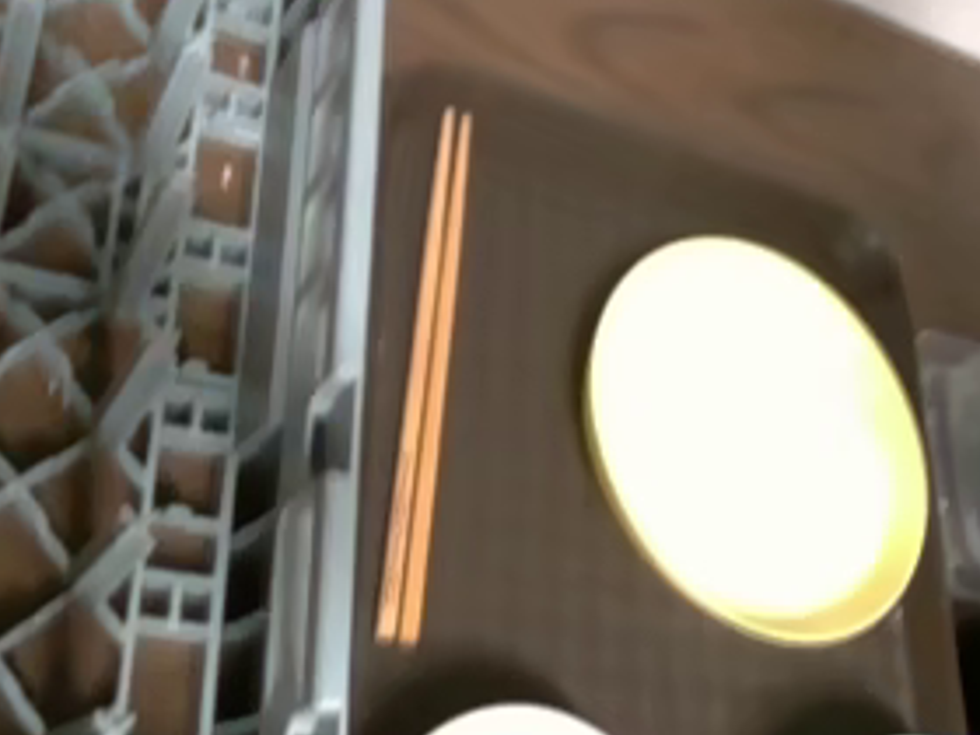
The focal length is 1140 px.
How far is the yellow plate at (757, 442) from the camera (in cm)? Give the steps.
Real size ≈ 18.6 cm
Edge pixels: (647, 261), (866, 627)
Size in the image = √((866 − 647)² + (627 − 261)²) = 427 px
Depth = focal length × real size ÷ size in the image = 1140 × 18.6 ÷ 427 = 49.7 cm
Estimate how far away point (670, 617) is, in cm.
46.8
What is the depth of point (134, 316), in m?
0.41
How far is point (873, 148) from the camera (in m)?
0.63
